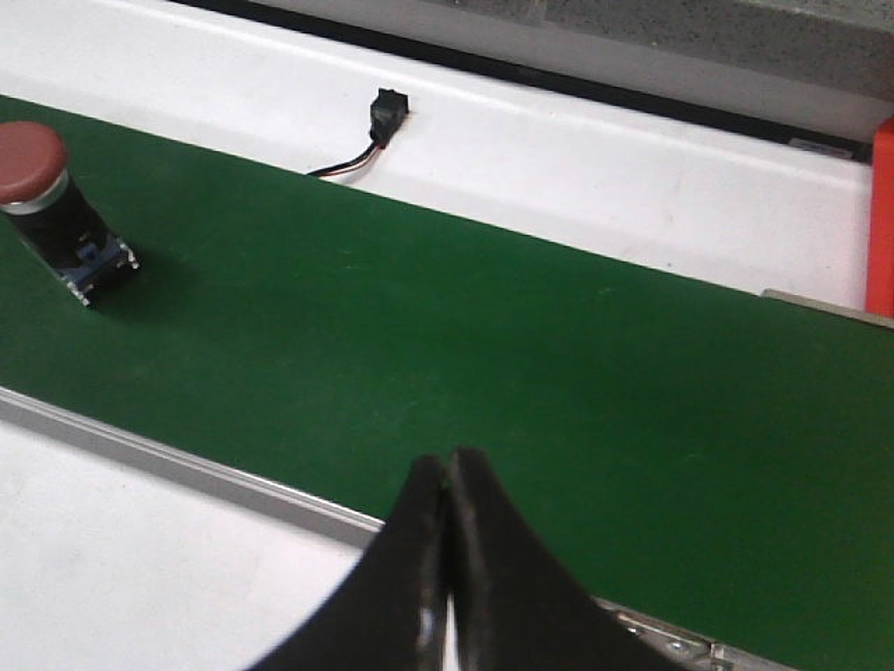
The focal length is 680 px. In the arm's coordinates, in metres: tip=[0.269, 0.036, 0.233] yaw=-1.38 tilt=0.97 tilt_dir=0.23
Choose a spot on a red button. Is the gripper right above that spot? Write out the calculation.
Red button: pixel (32, 147)
Going straight down, the gripper lands at: (485, 654)
Error right in the image: about -0.149 m
Error up in the image: about 0.154 m
Image right, in the arm's axes = (cos(yaw), sin(yaw)) = (cos(-1.38), sin(-1.38)) = (0.190, -0.982)
Image up, in the arm's axes = (-sin(yaw), cos(yaw)) = (0.982, 0.190)
Move = error right * image right + error up * image up = -0.149 * (0.190, -0.982) + 0.154 * (0.982, 0.190) = (0.123, 0.176) m
Target = tip + move = (0.269, 0.036) + (0.123, 0.176) = (0.392, 0.212) m
Distance to move = sqrt(0.123^2 + 0.176^2) = 0.215 m
Lined up (within 0.02 m)? 0.215 >= 0.02, so no
